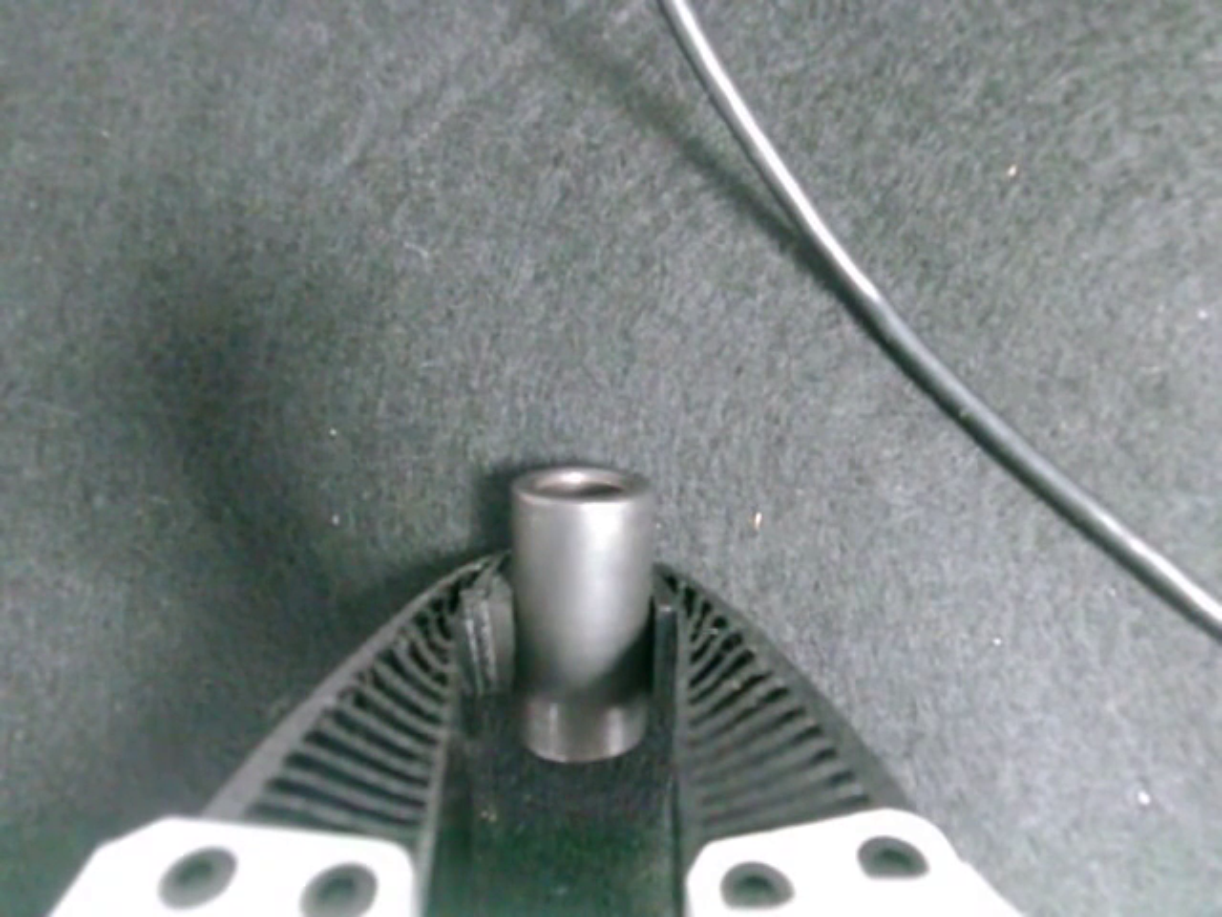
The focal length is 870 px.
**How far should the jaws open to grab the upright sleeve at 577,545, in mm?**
The upright sleeve at 577,545 is roughly 18 mm across.

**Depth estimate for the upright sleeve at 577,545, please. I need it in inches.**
From the viewpoint of this photo, the upright sleeve at 577,545 is 4.3 in away.

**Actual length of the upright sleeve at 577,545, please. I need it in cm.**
Measured end to end, the upright sleeve at 577,545 is approximately 3.9 cm.

